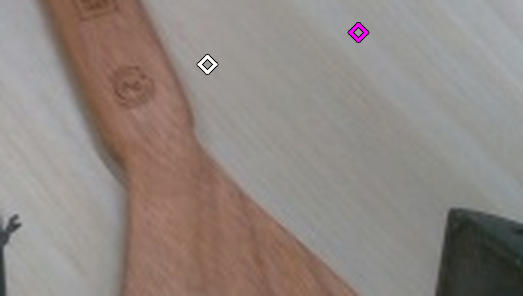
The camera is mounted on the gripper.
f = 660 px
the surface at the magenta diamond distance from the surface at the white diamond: 47 millimetres.
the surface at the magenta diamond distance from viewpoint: 204 millimetres.
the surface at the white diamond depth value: 189 millimetres.
